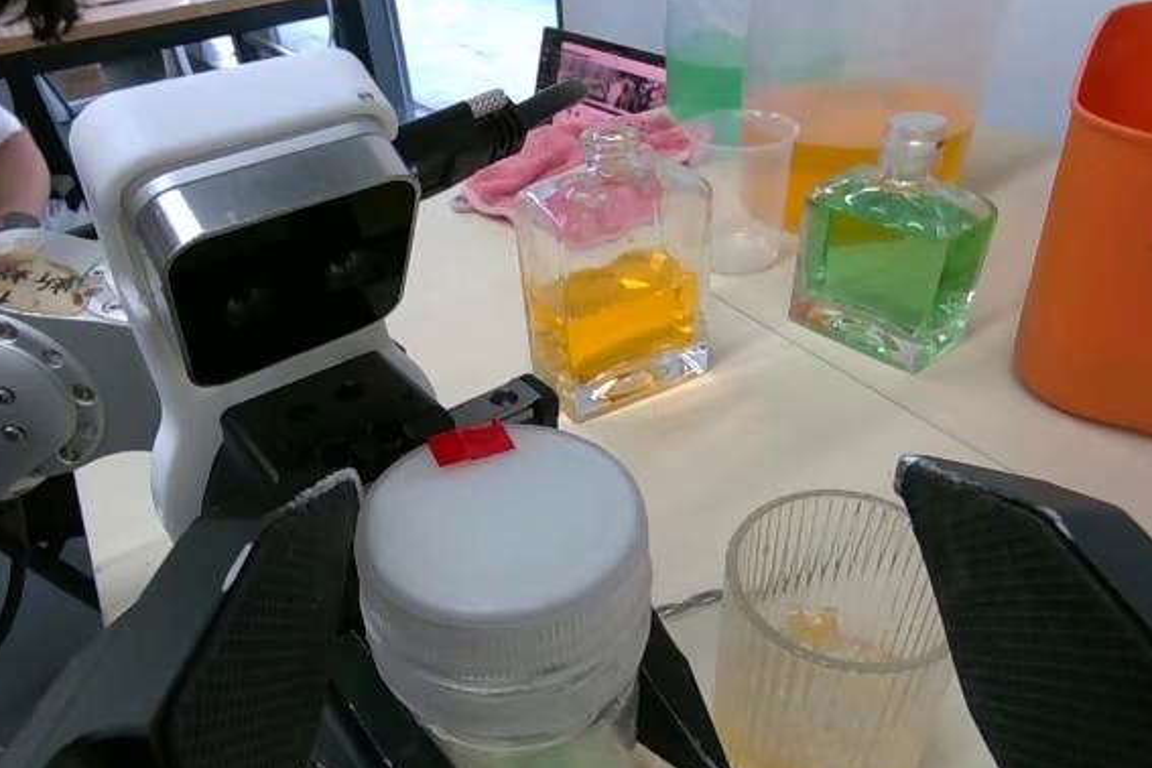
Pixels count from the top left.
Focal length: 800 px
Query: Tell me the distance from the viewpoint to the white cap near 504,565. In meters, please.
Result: 0.103 meters, roughly.
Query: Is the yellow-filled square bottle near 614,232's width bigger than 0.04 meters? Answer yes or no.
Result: Yes.
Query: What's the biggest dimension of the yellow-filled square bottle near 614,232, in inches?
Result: 5.8 inches or so.
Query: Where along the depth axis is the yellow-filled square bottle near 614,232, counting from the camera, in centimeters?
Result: Roughly 40.1 centimeters from the viewpoint.
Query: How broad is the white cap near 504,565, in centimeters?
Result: 3.9 centimeters, roughly.
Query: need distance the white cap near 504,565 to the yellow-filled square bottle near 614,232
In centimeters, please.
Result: It's about 32.2 centimeters.
